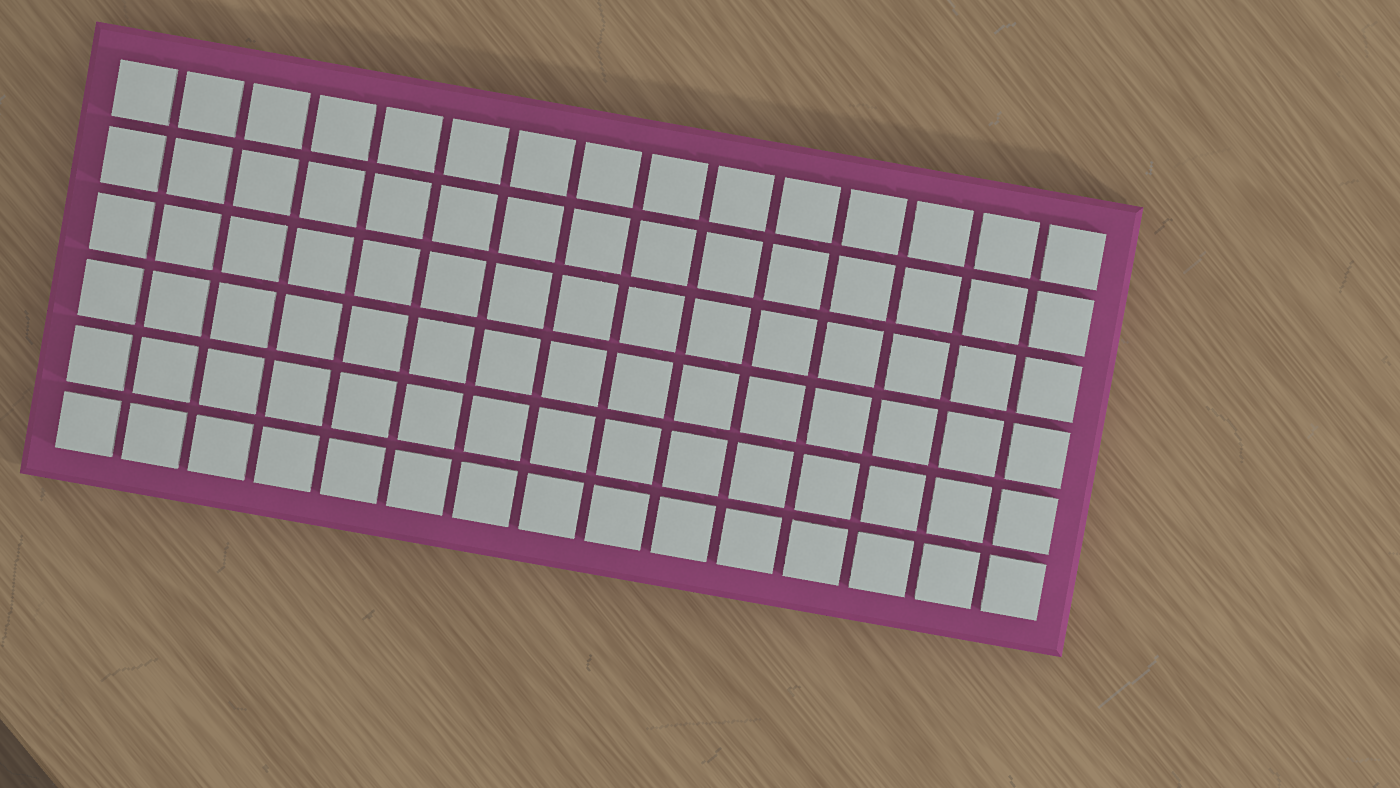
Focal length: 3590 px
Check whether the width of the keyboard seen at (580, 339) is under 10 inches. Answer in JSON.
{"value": true}
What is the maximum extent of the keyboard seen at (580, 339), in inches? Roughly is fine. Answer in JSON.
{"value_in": 12}
